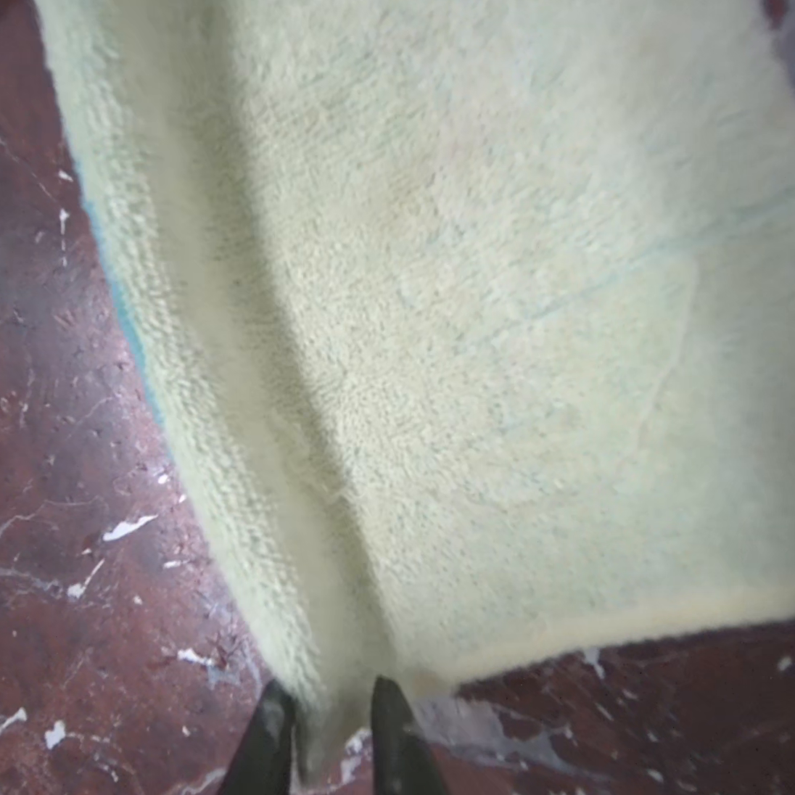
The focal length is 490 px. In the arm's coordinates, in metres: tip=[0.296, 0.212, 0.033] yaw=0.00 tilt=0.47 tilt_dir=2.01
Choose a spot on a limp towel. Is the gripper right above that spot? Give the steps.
Limp towel: at (529, 371)
Where the gripper would land: (319, 701)
Offset right in the picture ≈ 0.039 m
Offset up in the picture ≈ 0.059 m
Picture right, in the arm's axes = (cos(yaw), sin(yaw)) = (cos(0.00), sin(0.00)) = (1.000, 0.000)
Picture up, in the arm's axes = (-sin(yaw), cos(yaw)) = (0.000, 1.000)
Move = offset right × picture right + offset up × picture up = 0.039 × (1.000, 0.000) + 0.059 × (0.000, 1.000) = (0.039, 0.059) m
Goal = tip + move = (0.296, 0.212) + (0.039, 0.059) = (0.335, 0.271) m
Distance to move = √(0.039² + 0.059²) = 0.071 m
Lined up (within 0.02 m)? 0.071 ≥ 0.02, so no
